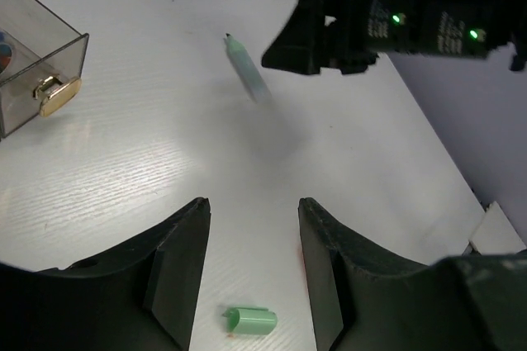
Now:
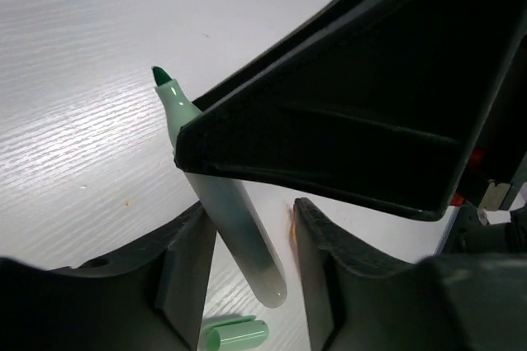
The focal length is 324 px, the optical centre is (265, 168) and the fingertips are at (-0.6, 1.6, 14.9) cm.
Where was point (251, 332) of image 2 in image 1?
[264, 318]
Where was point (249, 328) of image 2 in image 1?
[262, 314]
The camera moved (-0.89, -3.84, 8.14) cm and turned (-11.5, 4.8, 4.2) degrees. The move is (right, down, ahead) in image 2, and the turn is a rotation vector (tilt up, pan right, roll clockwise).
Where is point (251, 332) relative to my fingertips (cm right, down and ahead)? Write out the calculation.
Same point in image 1: (264, 318)
Lens distortion: small
Corrected for the turn = (264, 318) rotated by (11.5, -4.8, -4.2) degrees = (246, 246)
Shift in y = 246 - 332 = -86 px
Pixels from centre = 246 - 168 = 78 px
Depth = (focal length * move down - pixels from centre * move ahead) / shift = (324 * (-3.84) - 78 * 8.14) / (-86) = (-1244.16 - 634.92) / (-86) = -1879.08 / (-86) = 21.8 cm
Right of the camera = (x - centre x) * depth / focal length = (251 - 265) * 21.8 / 324 = -0.9 cm
Down from the camera = (y - centre y) * depth / focal length = (332 - 168) * 21.8 / 324 = 11.0 cm
From the fingertips = (right, down, depth) - fingertips = (-0.9, 11.0, 21.8) - (-0.6, 1.6, 14.9) = (-0.3, 9.4, 6.9) cm
Between the fingers? no
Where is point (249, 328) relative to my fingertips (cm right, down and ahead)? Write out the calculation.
Same point in image 1: (262, 314)
Lens distortion: small
Corrected for the turn = (262, 314) rotated by (11.5, -4.8, -4.2) degrees = (244, 242)
Shift in y = 242 - 328 = -86 px
Pixels from centre = 242 - 168 = 74 px
Depth = (focal length * move down - pixels from centre * move ahead) / shift = (324 * (-3.84) - 74 * 8.14) / (-86) = (-1244.16 - 602.36) / (-86) = -1846.52 / (-86) = 21.5 cm
Right of the camera = (x - centre x) * depth / focal length = (249 - 265) * 21.5 / 324 = -1.1 cm
Down from the camera = (y - centre y) * depth / focal length = (328 - 168) * 21.5 / 324 = 10.6 cm
From the fingertips = (right, down, depth) - fingertips = (-1.1, 10.6, 21.5) - (-0.6, 1.6, 14.9) = (-0.5, 9.0, 6.6) cm
Between the fingers? no
